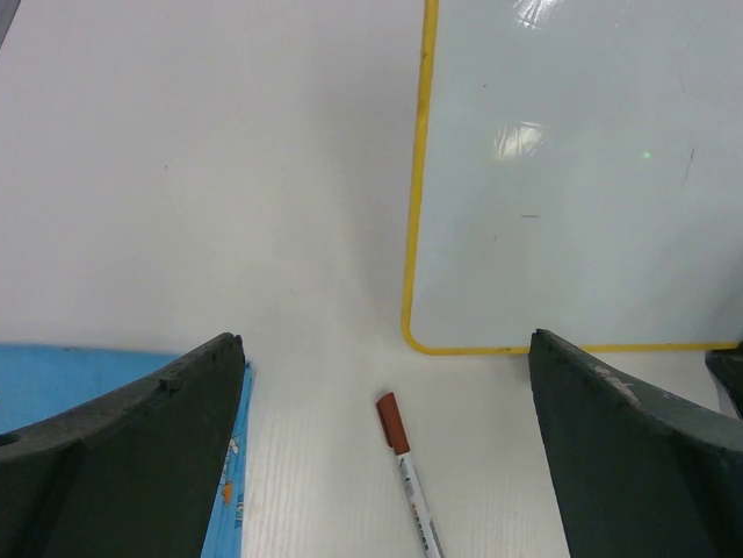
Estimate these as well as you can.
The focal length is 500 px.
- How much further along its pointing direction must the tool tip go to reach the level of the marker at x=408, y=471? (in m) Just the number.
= 0.04
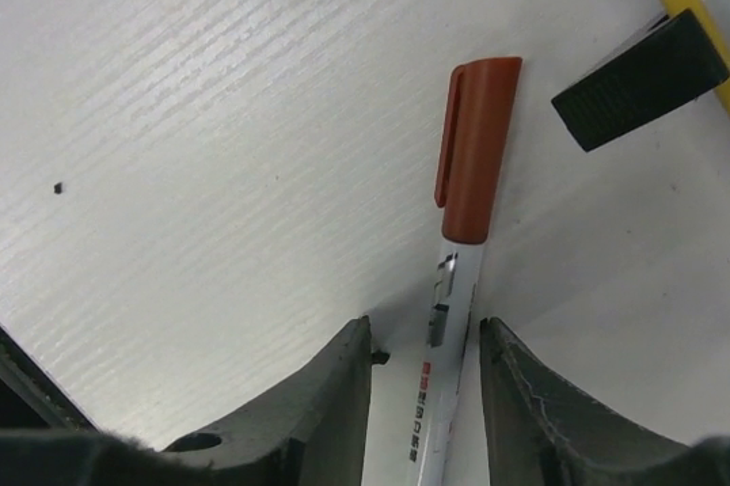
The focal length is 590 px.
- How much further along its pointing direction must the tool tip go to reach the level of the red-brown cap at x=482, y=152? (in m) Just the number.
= 0.02
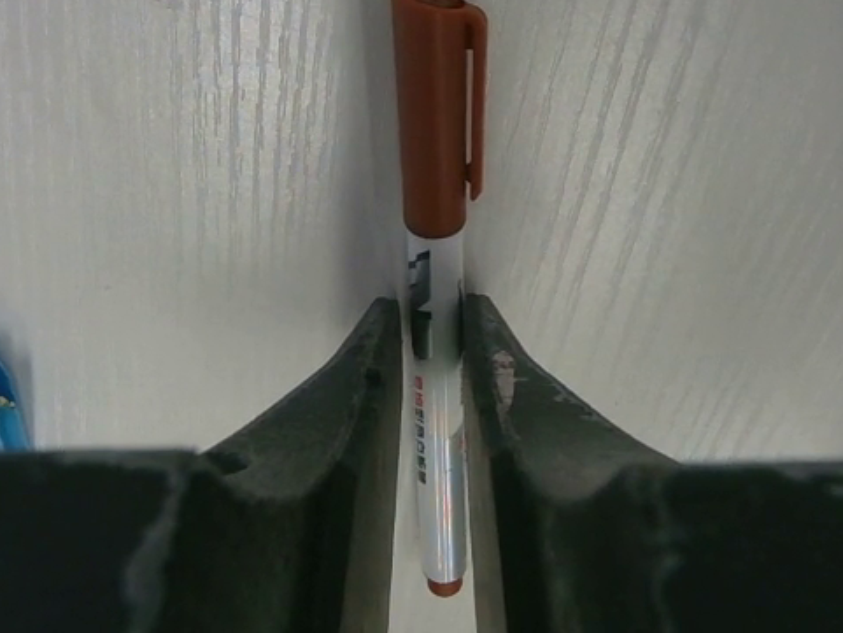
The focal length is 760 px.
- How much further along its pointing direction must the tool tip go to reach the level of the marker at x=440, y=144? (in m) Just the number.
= 0.01
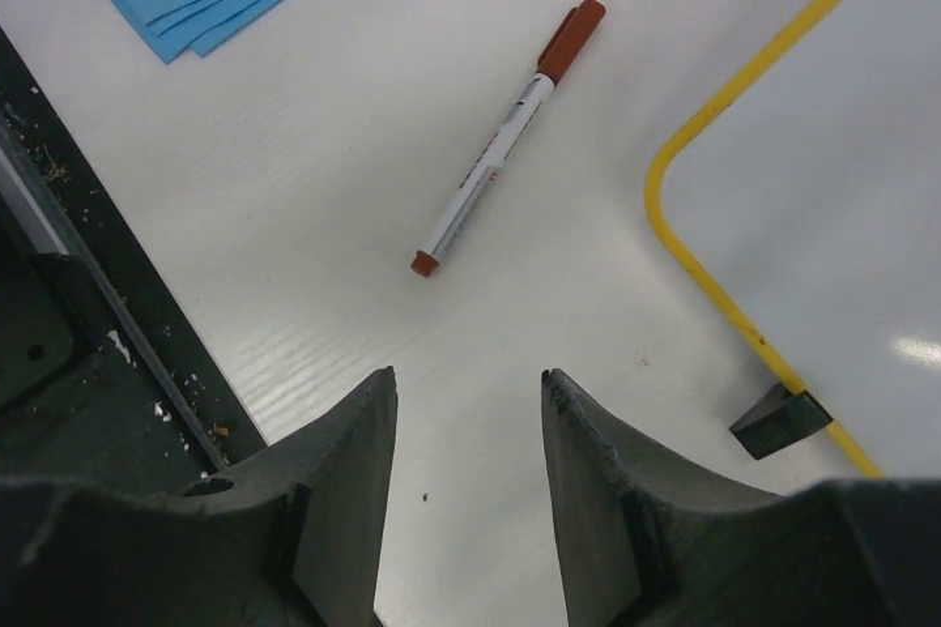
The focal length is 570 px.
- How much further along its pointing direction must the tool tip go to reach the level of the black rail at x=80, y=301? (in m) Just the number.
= 0.07
